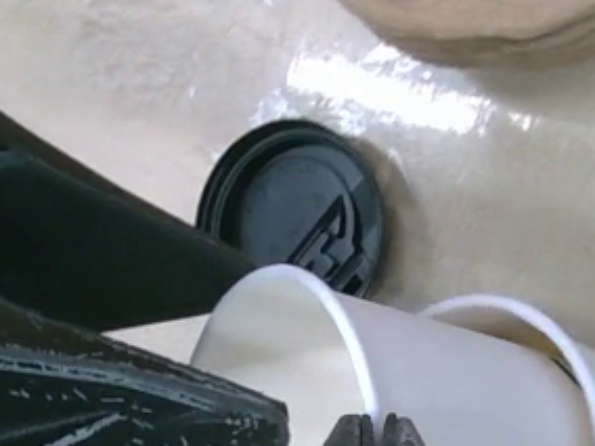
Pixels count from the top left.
From where the picture was taken, the point at (225, 15) is about 385 millimeters away.
The segment joining the point at (244, 346) and the point at (28, 256) has a length of 55 millimeters.
Between the point at (28, 256) and the point at (114, 36), the lens is nearest to the point at (28, 256).
The distance from the camera to the point at (86, 225) is 198 millimeters.
The distance between the camera and the point at (244, 346) comes out to 212 millimeters.
